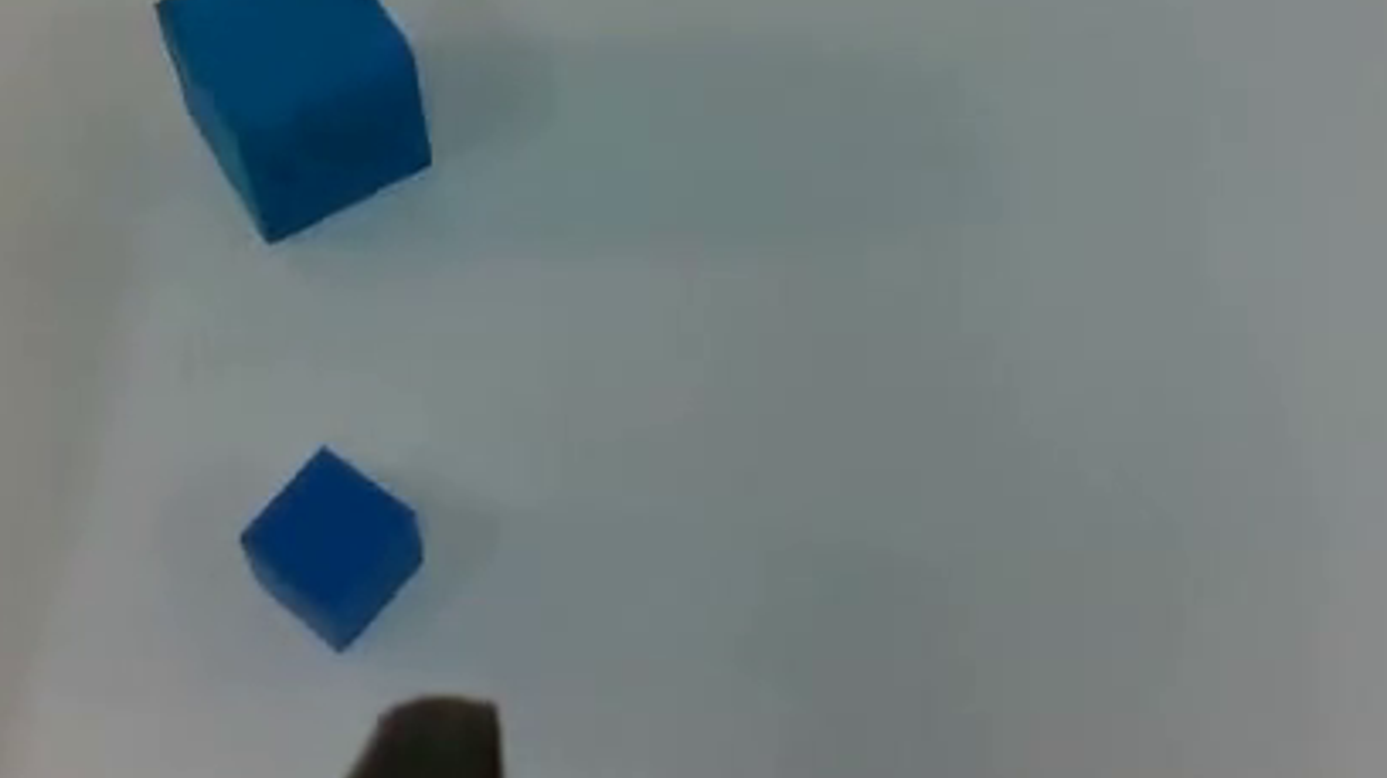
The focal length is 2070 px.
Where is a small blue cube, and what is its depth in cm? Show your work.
Pixel: (334, 545)
Endpoints: (282, 604), (385, 490)
Apparent size = √((385 - 282)² + (604 - 490)²) = 154 px
Physical size ≈ 3.4 cm
Depth = focal length × physical size / apparent size = 2070 × 3.4 / 154 = 45.7 cm
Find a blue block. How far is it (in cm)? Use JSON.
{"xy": [290, 56], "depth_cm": 50.4}
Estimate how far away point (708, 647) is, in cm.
47.2
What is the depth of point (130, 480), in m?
0.500
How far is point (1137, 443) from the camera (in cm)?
49.7
